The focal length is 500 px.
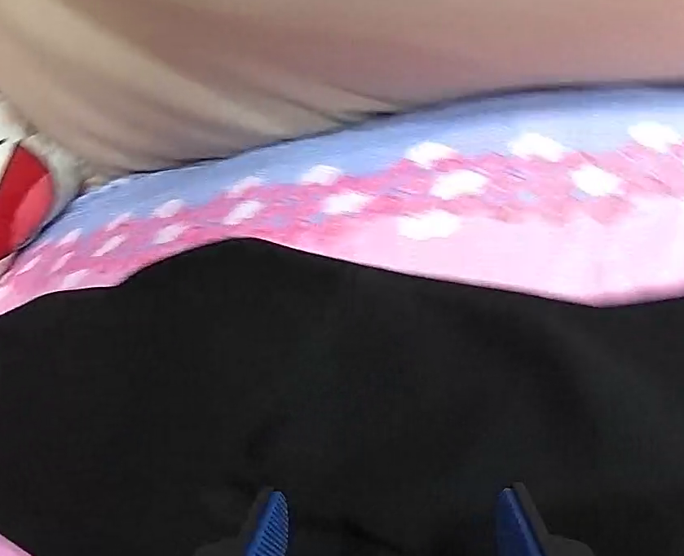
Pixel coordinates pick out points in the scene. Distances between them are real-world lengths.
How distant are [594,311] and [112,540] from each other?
250mm

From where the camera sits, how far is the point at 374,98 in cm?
48.5

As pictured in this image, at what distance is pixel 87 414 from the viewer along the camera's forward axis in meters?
0.27

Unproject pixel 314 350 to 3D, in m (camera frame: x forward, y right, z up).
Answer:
(0.234, -0.013, -0.033)

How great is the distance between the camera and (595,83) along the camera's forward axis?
407 millimetres

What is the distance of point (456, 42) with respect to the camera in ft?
1.28

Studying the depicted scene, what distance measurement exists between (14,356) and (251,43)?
13.51 inches

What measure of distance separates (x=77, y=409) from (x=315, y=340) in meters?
0.16

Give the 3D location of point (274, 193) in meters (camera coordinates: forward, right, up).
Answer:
(0.474, -0.064, 0.081)

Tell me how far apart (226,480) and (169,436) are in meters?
0.05

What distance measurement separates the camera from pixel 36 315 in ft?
1.28

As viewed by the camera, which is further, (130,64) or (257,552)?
(130,64)

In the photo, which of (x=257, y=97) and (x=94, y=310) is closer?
(x=94, y=310)

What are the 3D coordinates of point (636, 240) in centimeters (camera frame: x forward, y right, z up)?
(26.5, 17.2, 2.8)

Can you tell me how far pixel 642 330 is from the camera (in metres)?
0.19

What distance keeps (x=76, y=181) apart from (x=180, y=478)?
67.6 cm

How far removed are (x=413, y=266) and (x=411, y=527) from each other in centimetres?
18.0

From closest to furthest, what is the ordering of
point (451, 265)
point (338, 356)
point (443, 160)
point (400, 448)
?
point (400, 448)
point (338, 356)
point (451, 265)
point (443, 160)

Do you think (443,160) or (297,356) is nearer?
(297,356)

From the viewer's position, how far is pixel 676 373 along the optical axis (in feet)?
0.55

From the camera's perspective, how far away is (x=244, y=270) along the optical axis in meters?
0.30

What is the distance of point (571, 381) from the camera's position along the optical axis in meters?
0.17

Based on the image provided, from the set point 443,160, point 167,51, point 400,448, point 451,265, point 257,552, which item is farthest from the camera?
point 167,51
